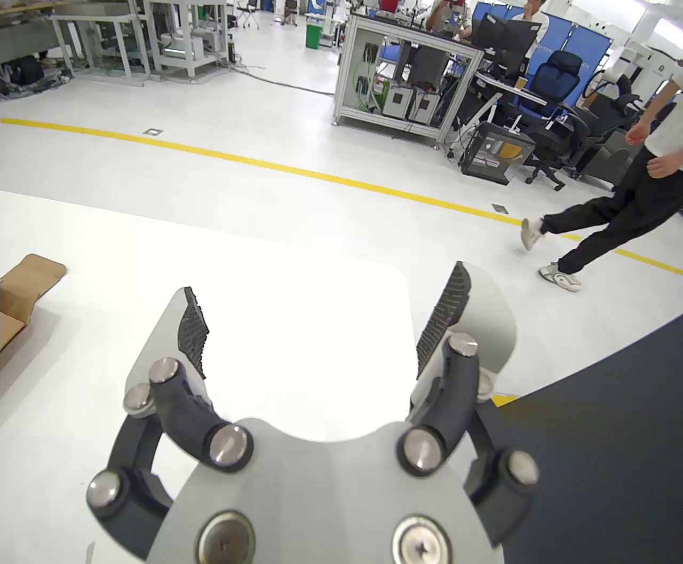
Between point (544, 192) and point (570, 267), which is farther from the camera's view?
point (544, 192)

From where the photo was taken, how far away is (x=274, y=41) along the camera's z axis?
5.638 metres

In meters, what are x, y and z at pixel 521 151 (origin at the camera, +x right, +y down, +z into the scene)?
(1.731, -1.121, 2.209)

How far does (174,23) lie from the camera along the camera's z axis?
2973 millimetres

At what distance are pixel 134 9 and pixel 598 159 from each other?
18.183 feet

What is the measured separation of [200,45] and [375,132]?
2380 millimetres

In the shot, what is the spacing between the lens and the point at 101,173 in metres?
1.588

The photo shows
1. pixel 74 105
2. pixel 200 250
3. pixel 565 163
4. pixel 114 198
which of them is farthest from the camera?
pixel 565 163

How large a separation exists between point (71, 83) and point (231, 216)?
3109mm

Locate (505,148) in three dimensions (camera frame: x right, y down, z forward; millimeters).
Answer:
(1577, -1144, 2211)

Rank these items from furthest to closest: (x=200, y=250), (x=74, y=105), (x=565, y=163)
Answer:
(x=565, y=163) → (x=74, y=105) → (x=200, y=250)

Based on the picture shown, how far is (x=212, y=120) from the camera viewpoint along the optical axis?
2.295 metres

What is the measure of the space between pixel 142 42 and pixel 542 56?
7.451 metres

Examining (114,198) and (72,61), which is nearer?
(114,198)

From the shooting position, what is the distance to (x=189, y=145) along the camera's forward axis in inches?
76.93

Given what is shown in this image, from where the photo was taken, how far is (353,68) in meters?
2.320

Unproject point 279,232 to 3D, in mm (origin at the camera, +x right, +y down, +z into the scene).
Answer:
(-296, -236, 1453)

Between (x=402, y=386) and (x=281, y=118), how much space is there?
2890 mm

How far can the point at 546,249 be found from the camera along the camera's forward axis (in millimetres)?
1781

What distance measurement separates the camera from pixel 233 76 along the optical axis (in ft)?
10.866

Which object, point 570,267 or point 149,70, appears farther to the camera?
point 149,70

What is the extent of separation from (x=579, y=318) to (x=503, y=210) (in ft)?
3.368

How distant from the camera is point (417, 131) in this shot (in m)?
2.559
